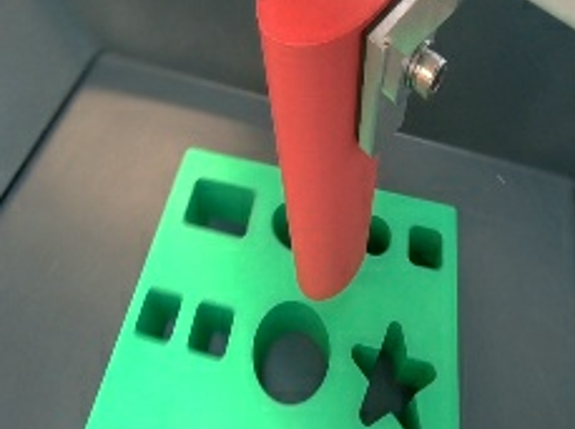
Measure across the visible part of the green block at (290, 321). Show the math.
Actual size ≈ 22.7 cm
Opposite edges: (126, 321), (455, 321)
Size in the image = 455 − 126 = 329 px
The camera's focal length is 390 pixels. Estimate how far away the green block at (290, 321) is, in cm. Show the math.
Depth = focal length × actual size / size in the image = 390 × 22.7 / 329 = 26.9 cm
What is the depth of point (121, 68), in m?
0.44
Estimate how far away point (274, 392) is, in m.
0.29
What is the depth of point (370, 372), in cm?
28.7
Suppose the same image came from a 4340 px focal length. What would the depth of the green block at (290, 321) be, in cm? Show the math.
Depth = focal length × actual size / size in the image = 4340 × 22.7 / 329 = 299.4 cm
